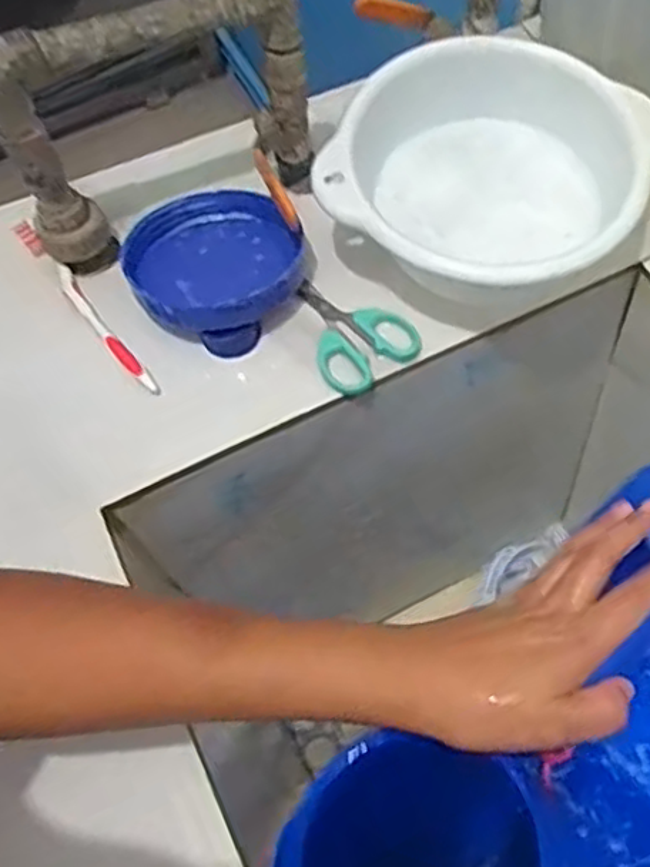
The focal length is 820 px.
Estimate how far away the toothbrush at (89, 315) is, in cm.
57.0
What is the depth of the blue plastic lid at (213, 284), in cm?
57.1
